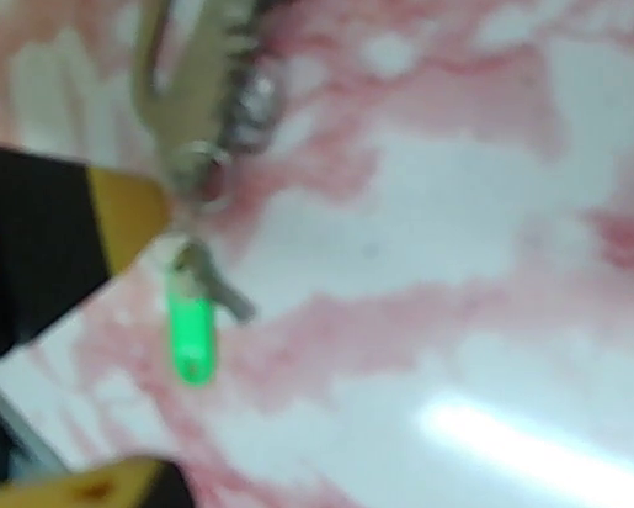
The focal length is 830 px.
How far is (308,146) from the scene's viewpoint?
0.823 ft

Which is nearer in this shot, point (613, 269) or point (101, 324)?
point (613, 269)

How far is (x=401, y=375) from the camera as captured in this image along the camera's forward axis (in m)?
0.226

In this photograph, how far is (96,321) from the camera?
0.338m

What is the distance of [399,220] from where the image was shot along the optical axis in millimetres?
227

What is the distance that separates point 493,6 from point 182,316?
0.145 m

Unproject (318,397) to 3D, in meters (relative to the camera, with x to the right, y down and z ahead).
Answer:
(-0.001, 0.044, 0.249)

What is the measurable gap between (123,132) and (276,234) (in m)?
0.099

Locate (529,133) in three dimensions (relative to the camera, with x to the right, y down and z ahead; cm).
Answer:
(5.3, -2.9, 19.8)

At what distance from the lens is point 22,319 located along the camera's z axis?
231 millimetres

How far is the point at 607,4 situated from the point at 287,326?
13.6 centimetres

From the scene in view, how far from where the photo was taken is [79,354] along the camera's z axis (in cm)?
34.8

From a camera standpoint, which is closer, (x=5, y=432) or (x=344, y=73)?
(x=344, y=73)

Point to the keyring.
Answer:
[209,8]

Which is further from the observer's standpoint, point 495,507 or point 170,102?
point 170,102

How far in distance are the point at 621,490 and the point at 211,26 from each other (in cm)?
19.0

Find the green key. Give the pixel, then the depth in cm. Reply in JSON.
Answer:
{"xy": [191, 334], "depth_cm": 27.7}

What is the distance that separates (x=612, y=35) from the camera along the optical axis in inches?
7.15

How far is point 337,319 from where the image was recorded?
243 mm
